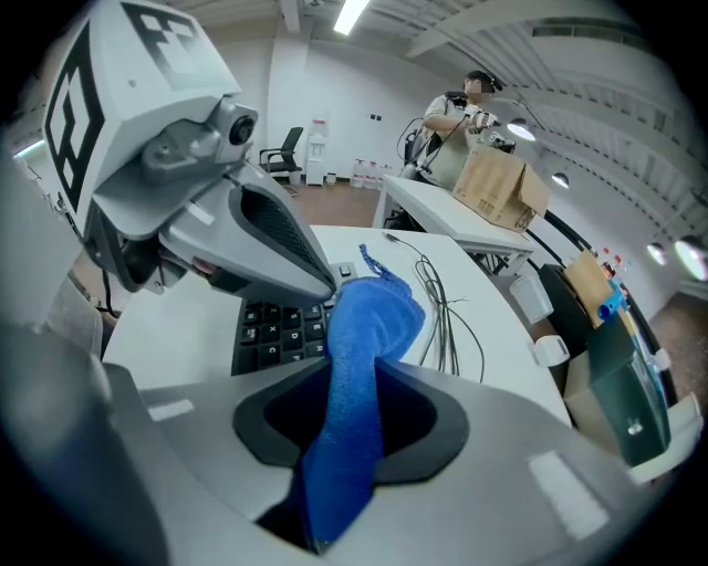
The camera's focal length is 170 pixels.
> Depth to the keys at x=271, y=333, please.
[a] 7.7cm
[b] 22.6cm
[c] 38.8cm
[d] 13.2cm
[d] 13.2cm
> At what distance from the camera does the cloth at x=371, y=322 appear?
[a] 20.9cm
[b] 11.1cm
[b] 11.1cm
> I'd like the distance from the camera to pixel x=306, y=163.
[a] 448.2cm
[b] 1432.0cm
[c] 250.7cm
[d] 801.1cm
[c] 250.7cm
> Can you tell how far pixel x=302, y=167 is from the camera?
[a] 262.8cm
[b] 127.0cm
[a] 262.8cm
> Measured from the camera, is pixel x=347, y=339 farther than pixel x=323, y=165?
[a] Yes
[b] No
[b] No
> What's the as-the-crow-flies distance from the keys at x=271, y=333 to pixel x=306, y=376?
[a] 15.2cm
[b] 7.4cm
[b] 7.4cm
